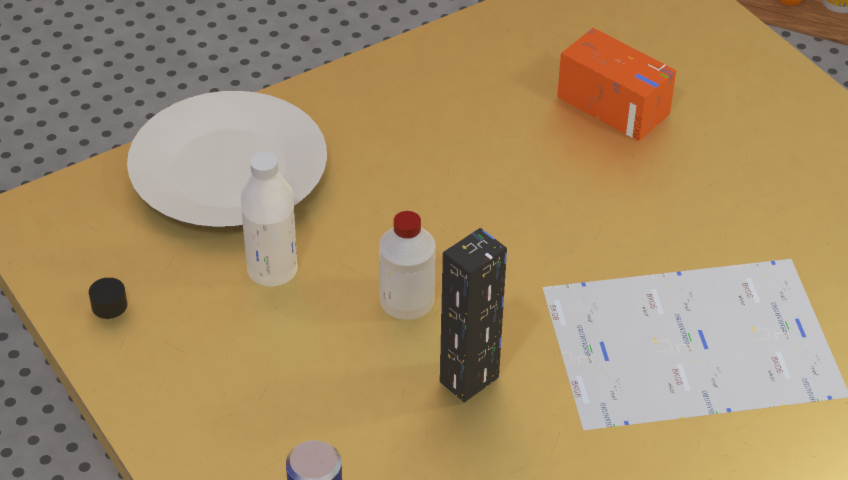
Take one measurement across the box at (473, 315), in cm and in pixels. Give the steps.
Real size ≈ 6.5 cm
Edges: (441, 313), (502, 317)
Size in the image = √((502 − 441)² + (317 − 313)²) = 61 px
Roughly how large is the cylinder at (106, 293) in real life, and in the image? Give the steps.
Real size ≈ 4.6 cm
Edges: (104, 278), (111, 318)
Size in the image = √((111 − 104)² + (318 − 278)²) = 41 px
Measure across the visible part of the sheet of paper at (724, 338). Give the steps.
Real size ≈ 29.6 cm
Edges: (563, 358), (820, 327)
Size in the image = √((820 − 563)² + (358 − 327)²) = 259 px
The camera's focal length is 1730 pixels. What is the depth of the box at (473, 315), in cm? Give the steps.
Depth = focal length × real size / size in the image = 1730 × 6.5 / 61 = 184.3 cm
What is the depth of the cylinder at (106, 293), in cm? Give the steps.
Depth = focal length × real size / size in the image = 1730 × 4.6 / 41 = 194.1 cm
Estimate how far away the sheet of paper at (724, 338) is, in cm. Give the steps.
Depth = focal length × real size / size in the image = 1730 × 29.6 / 259 = 197.7 cm
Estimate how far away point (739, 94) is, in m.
2.221
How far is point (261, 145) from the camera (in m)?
2.139
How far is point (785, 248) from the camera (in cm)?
202.9
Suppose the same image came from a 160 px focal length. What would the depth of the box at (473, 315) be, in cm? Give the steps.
Depth = focal length × real size / size in the image = 160 × 6.5 / 61 = 17.0 cm
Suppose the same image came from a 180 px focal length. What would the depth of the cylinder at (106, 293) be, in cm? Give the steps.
Depth = focal length × real size / size in the image = 180 × 4.6 / 41 = 20.2 cm
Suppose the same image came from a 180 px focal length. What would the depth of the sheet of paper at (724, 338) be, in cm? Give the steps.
Depth = focal length × real size / size in the image = 180 × 29.6 / 259 = 20.6 cm
